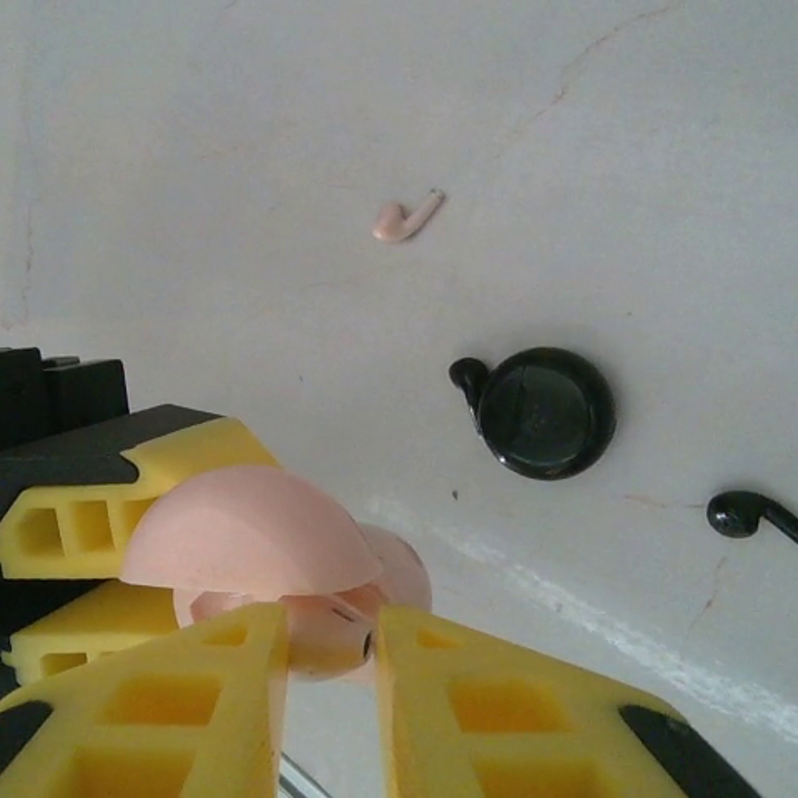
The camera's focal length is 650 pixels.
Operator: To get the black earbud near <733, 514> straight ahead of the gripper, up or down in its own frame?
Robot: down
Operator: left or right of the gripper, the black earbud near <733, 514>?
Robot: right
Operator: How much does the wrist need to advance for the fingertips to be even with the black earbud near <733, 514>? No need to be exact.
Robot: 10 centimeters
